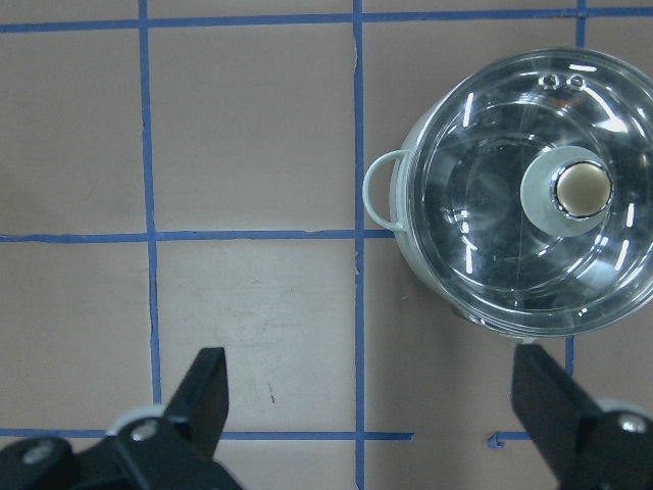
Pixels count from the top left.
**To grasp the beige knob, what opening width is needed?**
roughly 0.038m

